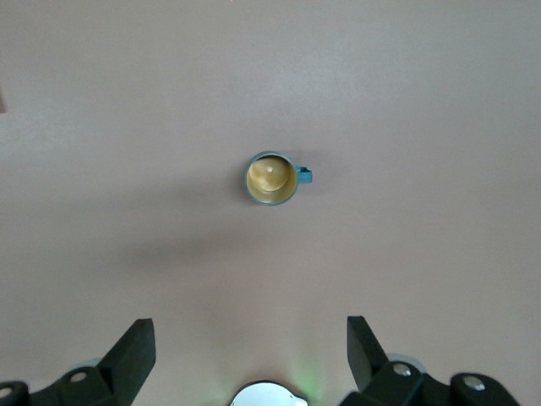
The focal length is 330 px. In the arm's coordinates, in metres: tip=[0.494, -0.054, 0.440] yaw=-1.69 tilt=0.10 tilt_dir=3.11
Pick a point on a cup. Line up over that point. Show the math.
Cup: pixel (273, 178)
Spot straight below the gripper: (261, 185)
Offset right in the image ≈ 0.021 m
Offset up in the image ≈ 0.013 m
Image right, in the arm's axes = (cos(yaw), sin(yaw)) = (cos(-1.69), sin(-1.69)) = (-0.119, -0.993)
Image up, in the arm's axes = (-sin(yaw), cos(yaw)) = (0.993, -0.119)
Move = offset right · image right + offset up · image up = 0.021 · (-0.119, -0.993) + 0.013 · (0.993, -0.119) = (0.010, -0.022) m
New position = tip + move = (0.494, -0.054) + (0.010, -0.022) = (0.504, -0.076) m
Length of the move = √(0.010² + (-0.022)²) = 0.024 m
Lined up before moving (within 0.02 m)? 0.024 ≥ 0.02, so no
